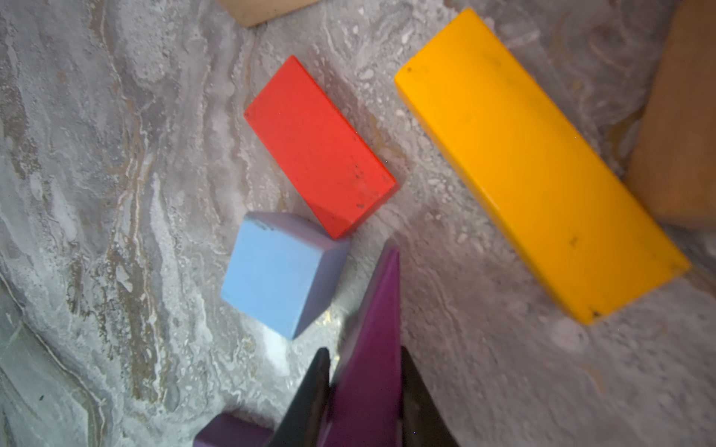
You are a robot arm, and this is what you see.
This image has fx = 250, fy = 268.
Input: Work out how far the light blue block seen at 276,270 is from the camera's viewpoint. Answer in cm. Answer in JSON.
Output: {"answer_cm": 7.9}
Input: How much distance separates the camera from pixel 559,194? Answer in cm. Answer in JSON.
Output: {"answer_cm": 7.1}
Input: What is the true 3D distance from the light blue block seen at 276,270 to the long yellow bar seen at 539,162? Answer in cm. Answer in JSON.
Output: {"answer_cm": 8.3}
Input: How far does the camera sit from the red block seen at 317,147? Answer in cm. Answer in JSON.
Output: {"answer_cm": 9.0}
